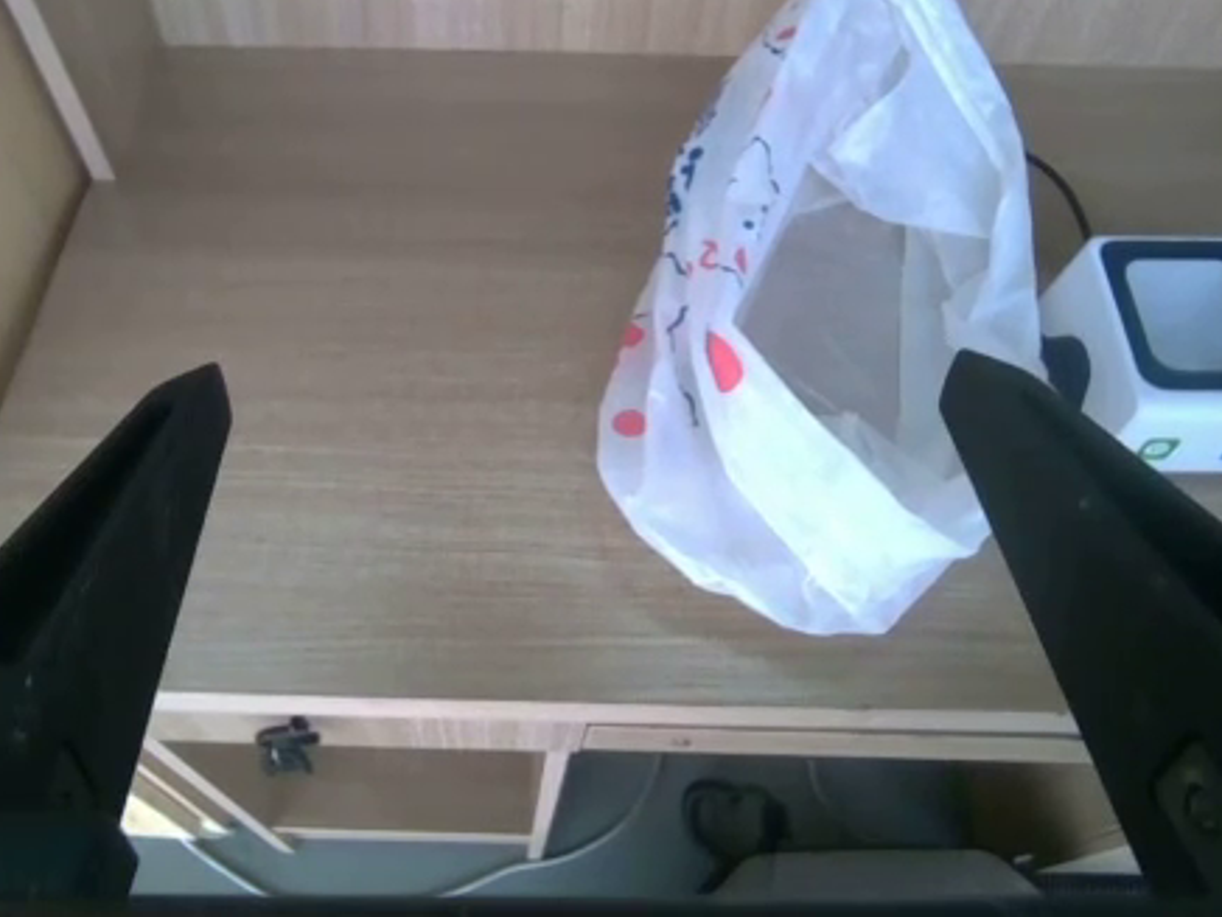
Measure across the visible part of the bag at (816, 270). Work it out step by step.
Real size ≈ 20.3 cm
Opposite edges: (668, 224), (1040, 340)
Size in the image = √((1040 - 668)² + (340 - 224)²) = 390 px
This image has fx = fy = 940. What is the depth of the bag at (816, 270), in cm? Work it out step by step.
Depth = focal length · real size / size in the image = 940 · 20.3 / 390 = 48.9 cm
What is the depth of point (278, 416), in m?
0.48
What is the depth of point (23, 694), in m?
0.08
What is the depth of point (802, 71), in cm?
42.5
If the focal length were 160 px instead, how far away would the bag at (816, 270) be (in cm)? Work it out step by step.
Depth = focal length · real size / size in the image = 160 · 20.3 / 390 = 8.3 cm
